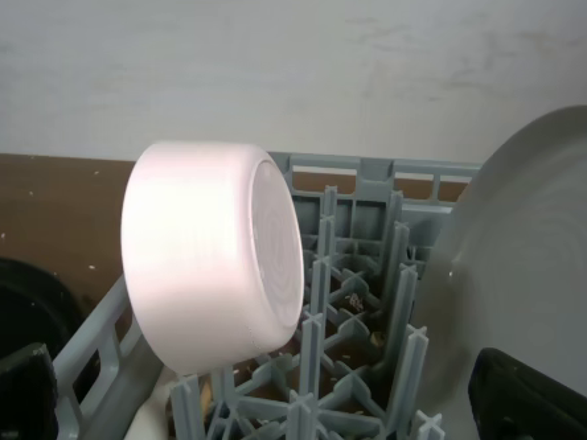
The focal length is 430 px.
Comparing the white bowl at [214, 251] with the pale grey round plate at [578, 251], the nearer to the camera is the white bowl.
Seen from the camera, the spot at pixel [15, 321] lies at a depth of 33.8 cm.
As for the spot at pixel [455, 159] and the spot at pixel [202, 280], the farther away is the spot at pixel [455, 159].
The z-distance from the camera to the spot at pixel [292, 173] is 43.1 cm.
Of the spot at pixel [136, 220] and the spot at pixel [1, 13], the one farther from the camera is the spot at pixel [1, 13].
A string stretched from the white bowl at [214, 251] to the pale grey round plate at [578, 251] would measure 16.6 cm.
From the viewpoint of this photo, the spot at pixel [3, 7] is 57.8 cm away.
